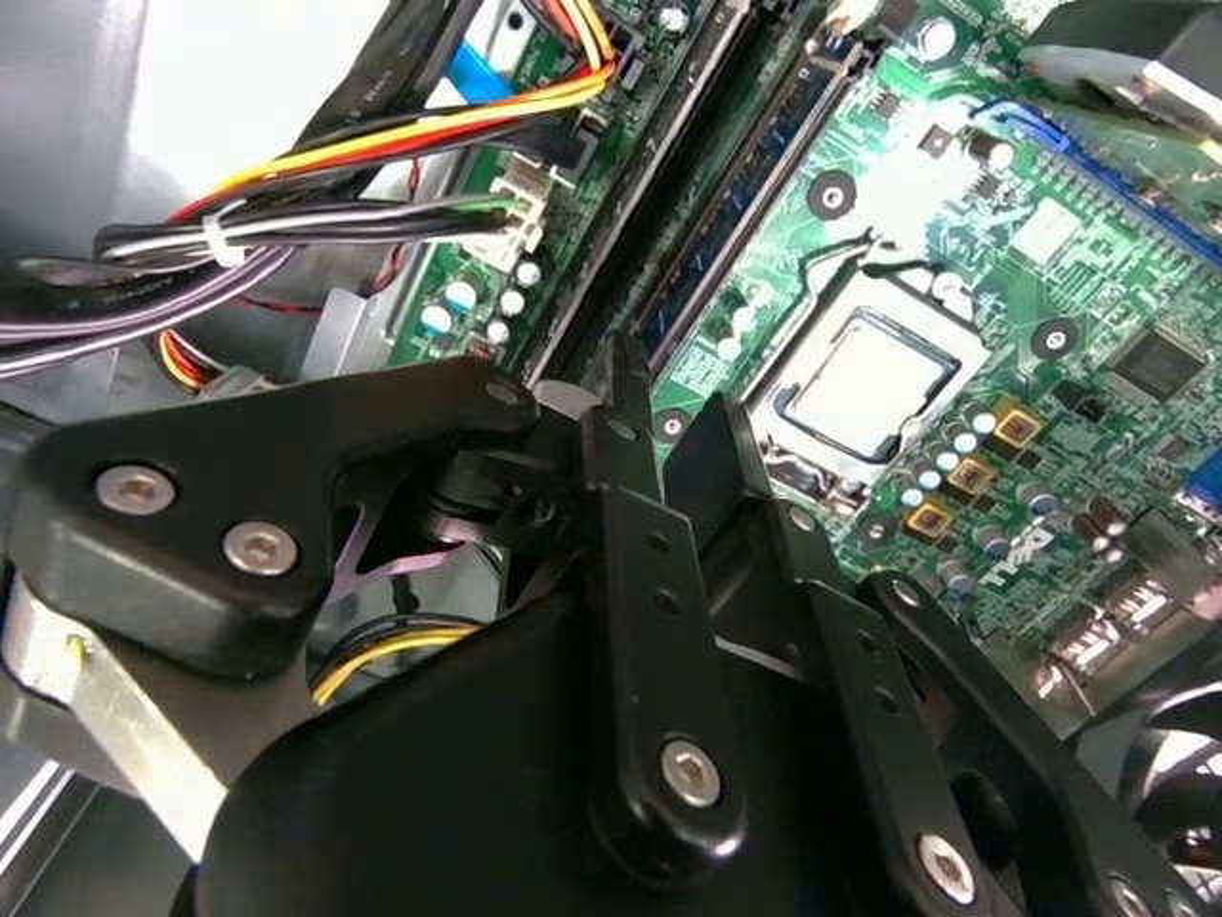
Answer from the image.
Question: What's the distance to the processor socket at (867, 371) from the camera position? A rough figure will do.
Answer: approximately 20 centimeters

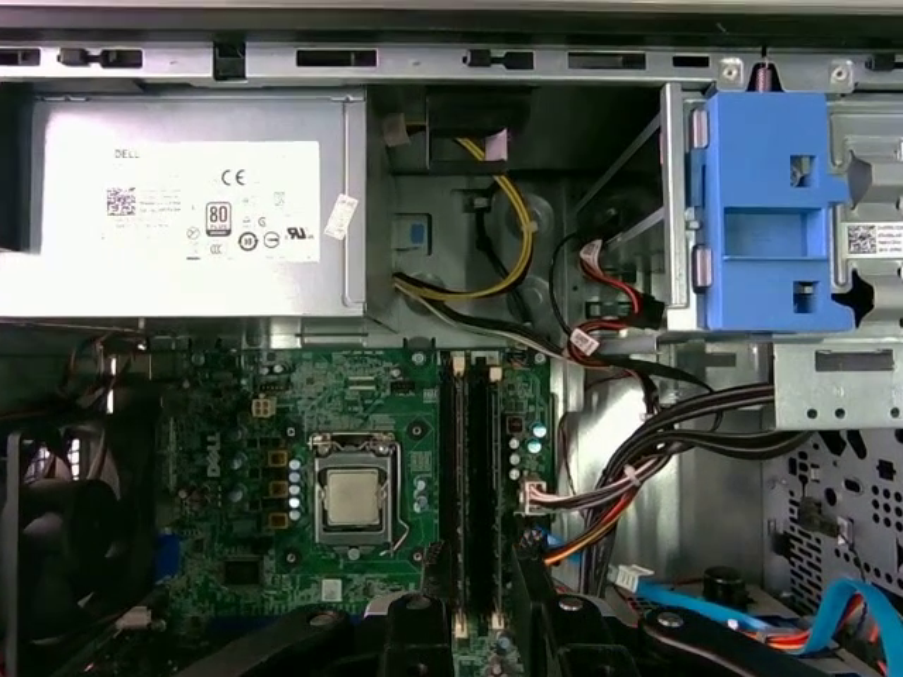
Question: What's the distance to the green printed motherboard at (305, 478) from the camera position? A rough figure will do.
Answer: approximately 33 centimeters

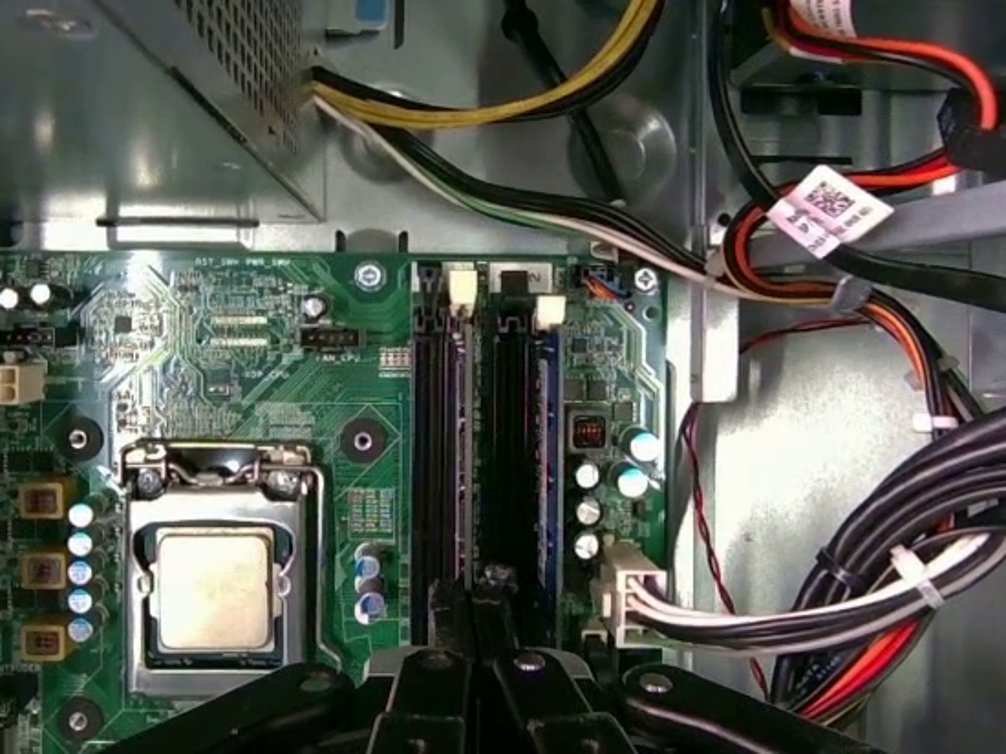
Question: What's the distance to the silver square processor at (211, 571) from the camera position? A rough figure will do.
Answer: approximately 19 centimeters

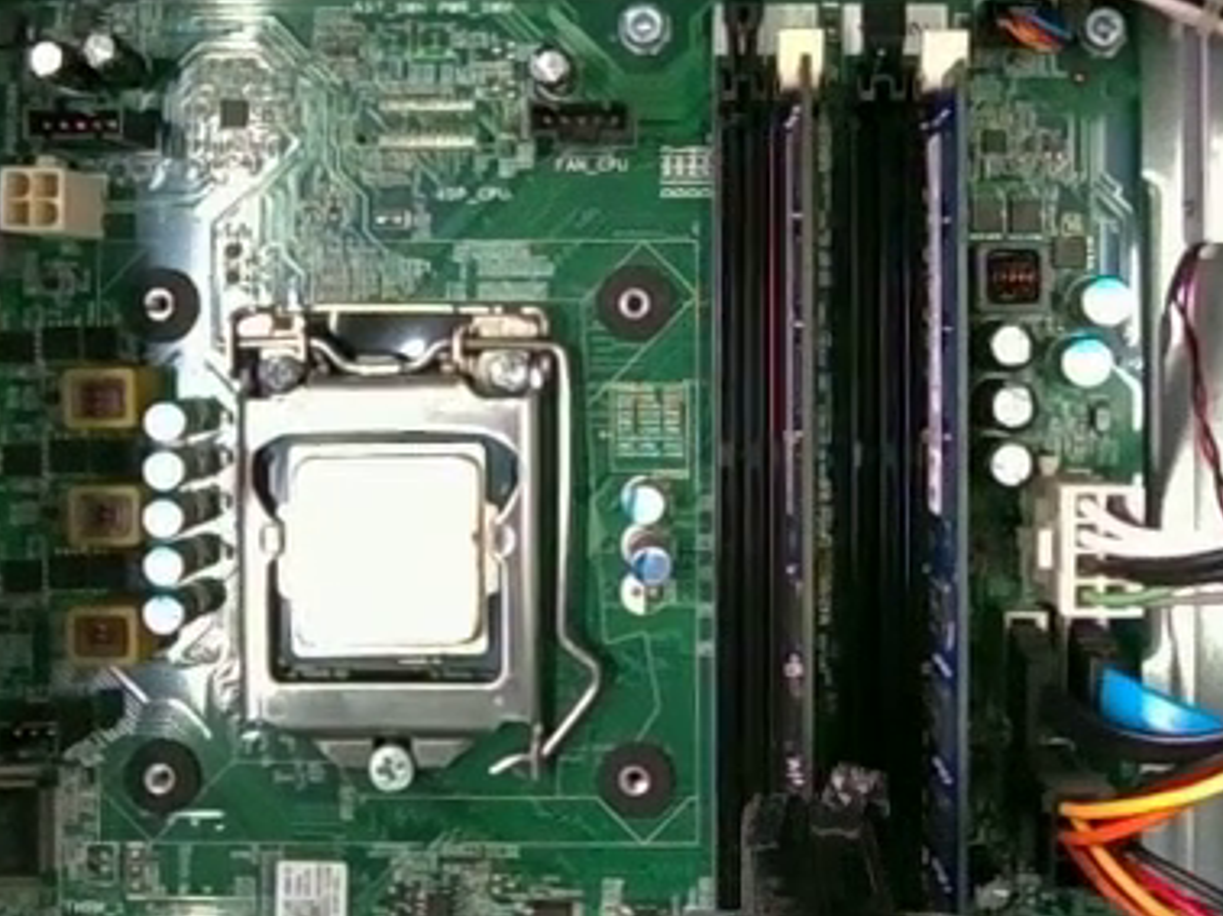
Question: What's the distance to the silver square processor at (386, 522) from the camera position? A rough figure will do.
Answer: approximately 20 centimeters

